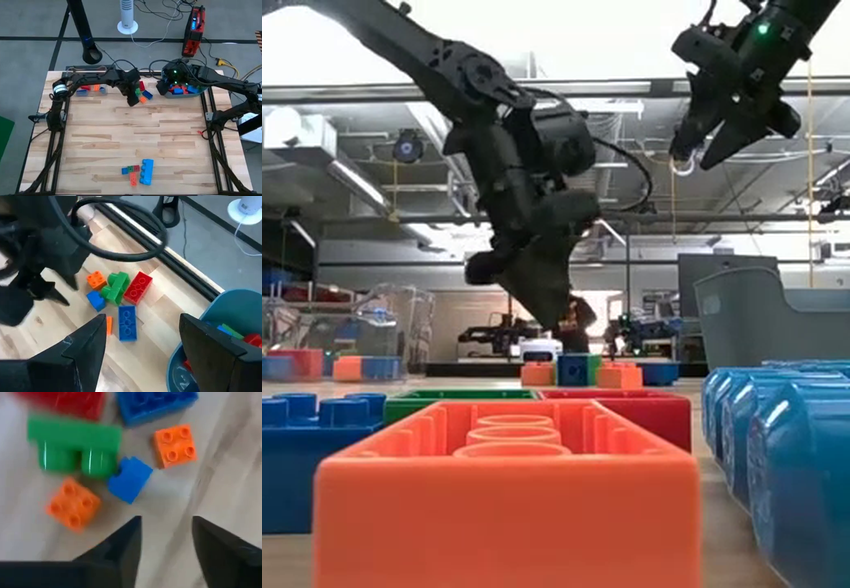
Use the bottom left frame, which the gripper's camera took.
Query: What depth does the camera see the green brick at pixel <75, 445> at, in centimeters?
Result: 13.5 centimeters
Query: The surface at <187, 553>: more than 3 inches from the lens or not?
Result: yes
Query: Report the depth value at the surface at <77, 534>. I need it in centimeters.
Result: 16.6 centimeters
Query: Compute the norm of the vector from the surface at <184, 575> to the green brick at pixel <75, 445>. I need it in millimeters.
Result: 154 millimeters
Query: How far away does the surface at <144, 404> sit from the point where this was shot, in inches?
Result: 5.8 inches
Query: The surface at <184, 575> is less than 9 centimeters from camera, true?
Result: no
